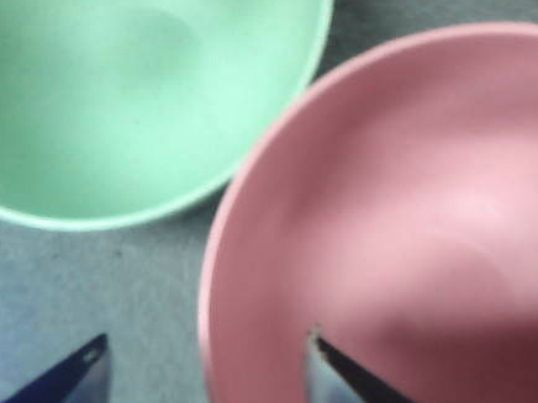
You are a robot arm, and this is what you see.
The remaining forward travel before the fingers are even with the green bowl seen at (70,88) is 132 millimeters.
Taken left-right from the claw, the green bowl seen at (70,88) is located 59 millimeters to the left.
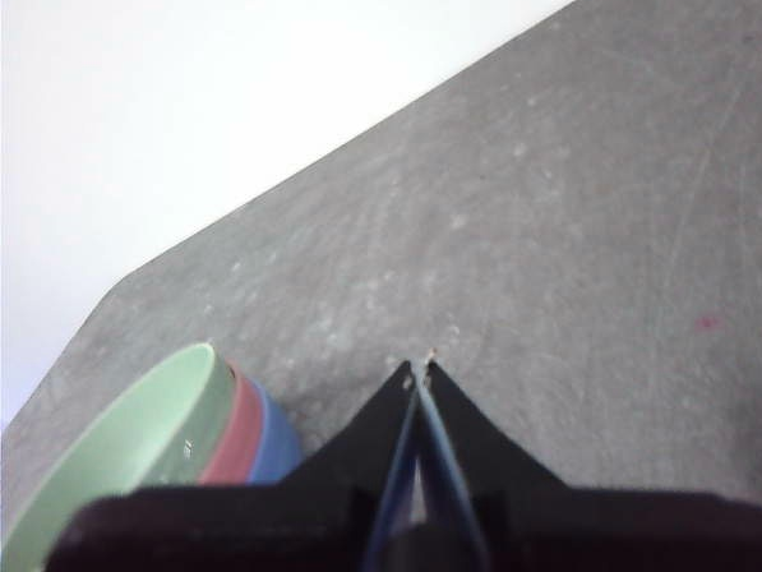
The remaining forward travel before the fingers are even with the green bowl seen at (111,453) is 186 millimeters.
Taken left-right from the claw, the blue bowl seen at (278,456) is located 76 millimeters to the left.
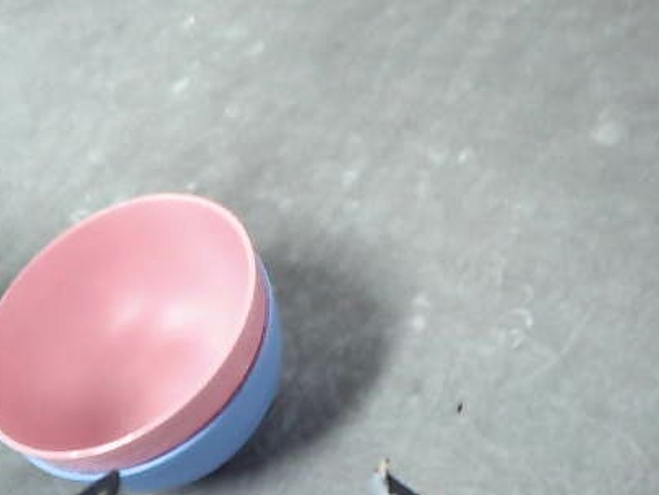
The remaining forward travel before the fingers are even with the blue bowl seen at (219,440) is 158 millimeters.
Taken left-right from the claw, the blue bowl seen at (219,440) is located 12 millimeters to the left.
